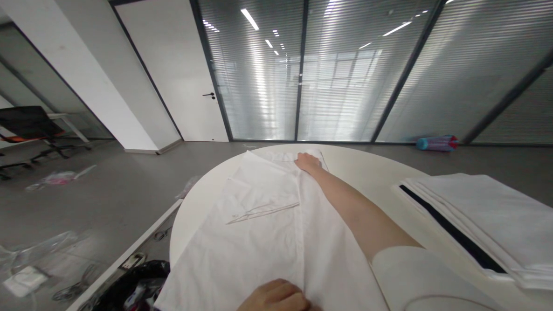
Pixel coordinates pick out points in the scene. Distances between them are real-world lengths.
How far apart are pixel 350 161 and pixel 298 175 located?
0.25 m

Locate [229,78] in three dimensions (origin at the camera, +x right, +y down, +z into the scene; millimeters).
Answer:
(-751, -1605, 2219)

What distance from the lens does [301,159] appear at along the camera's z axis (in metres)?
0.57

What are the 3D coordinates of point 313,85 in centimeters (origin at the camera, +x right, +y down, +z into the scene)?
(141.2, -361.8, 576.3)

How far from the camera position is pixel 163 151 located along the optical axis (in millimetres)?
2263

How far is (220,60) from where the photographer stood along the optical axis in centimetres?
171.2

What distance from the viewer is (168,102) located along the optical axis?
6.847 feet

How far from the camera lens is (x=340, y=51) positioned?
5656 millimetres

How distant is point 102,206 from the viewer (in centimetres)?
123.8

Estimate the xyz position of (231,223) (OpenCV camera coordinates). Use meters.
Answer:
(-0.115, 0.226, 0.371)

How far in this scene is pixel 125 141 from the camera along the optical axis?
2.25m

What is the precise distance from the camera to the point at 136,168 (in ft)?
6.19

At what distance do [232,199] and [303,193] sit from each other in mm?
211

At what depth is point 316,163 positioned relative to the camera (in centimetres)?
55.0
